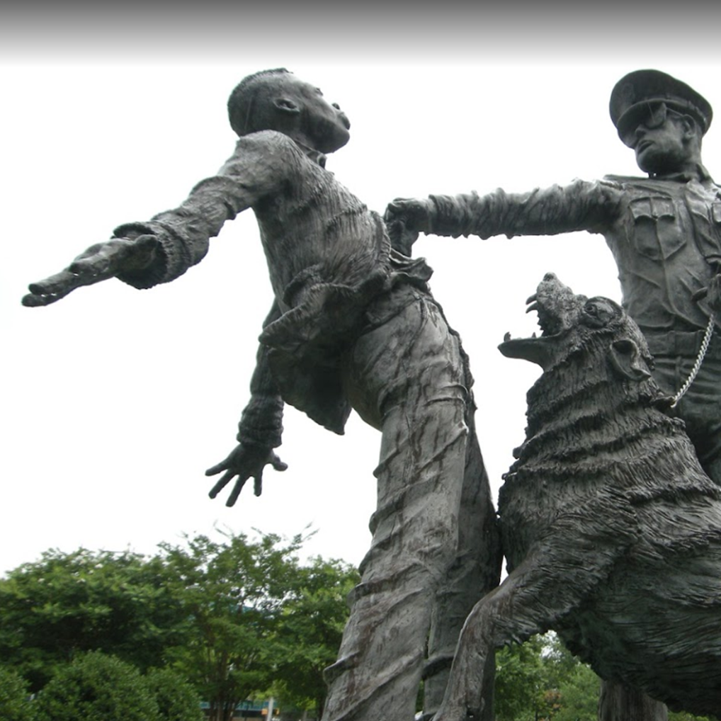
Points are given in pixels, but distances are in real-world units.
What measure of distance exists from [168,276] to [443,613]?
1.53 meters

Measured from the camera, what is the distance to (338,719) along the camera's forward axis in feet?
6.96

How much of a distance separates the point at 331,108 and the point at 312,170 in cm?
52

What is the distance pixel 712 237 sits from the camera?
3723 mm

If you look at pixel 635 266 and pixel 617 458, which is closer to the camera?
pixel 617 458

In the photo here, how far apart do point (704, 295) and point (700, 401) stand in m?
0.53

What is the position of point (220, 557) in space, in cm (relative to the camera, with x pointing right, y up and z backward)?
(-345, -487, -1919)

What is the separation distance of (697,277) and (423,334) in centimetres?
156

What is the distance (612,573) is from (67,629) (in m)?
16.9

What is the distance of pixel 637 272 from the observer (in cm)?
379

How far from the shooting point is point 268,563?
19.4 metres

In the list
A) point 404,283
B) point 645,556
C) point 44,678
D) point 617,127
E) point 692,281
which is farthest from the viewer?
point 44,678

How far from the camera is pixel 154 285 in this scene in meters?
2.54

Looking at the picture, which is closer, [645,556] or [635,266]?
[645,556]

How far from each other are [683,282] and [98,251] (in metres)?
2.62

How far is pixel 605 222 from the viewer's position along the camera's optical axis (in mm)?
4062

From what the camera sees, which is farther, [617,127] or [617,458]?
[617,127]

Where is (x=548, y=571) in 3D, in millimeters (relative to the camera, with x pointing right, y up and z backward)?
(598, -671, -2475)

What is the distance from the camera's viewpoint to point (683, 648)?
233 cm

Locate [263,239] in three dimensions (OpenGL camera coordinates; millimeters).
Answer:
(-401, 500, -3199)

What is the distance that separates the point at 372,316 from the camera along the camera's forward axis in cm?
291

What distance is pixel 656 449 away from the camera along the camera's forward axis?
262 cm

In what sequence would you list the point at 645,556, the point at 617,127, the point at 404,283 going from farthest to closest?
the point at 617,127 > the point at 404,283 > the point at 645,556
